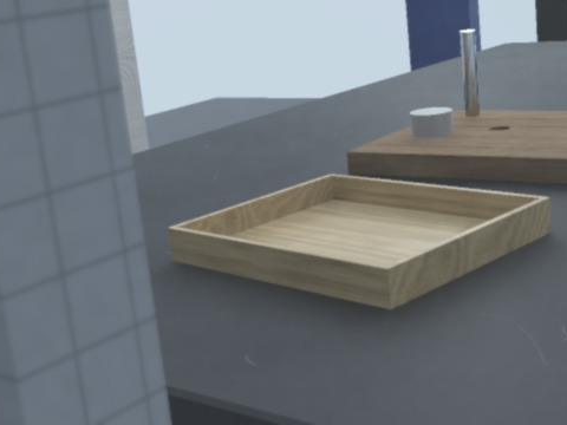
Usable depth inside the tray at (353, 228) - 0.5 in
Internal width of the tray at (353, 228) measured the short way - 4.4 in
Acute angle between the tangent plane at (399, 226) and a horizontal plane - 0 degrees
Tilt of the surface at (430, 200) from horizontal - 90 degrees
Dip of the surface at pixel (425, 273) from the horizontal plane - 90 degrees
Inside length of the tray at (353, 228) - 5.2 in
